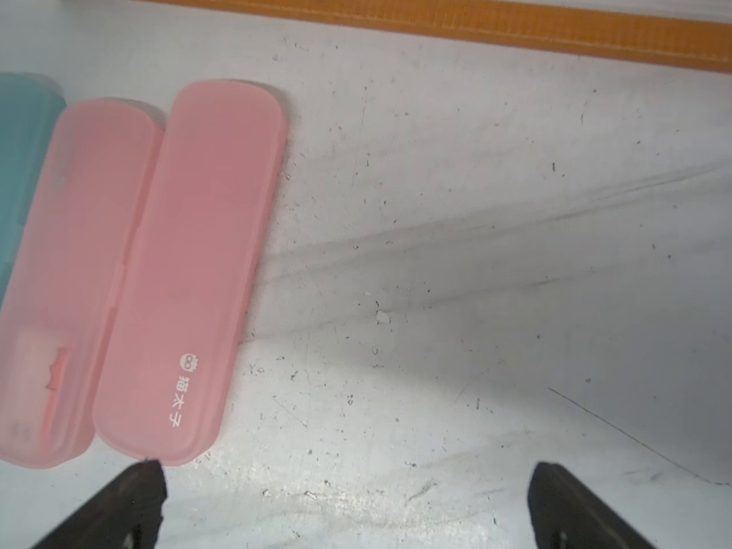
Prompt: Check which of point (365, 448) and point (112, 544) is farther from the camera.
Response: Looks like point (365, 448).

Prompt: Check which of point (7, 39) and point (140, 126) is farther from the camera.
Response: Looks like point (7, 39).

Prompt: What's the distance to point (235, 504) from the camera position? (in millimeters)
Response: Estimated at 220 millimetres.

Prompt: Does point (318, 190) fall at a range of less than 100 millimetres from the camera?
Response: No.

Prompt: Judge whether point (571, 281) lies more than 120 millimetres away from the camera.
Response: Yes.

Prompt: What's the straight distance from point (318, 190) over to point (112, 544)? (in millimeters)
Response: ~191 millimetres

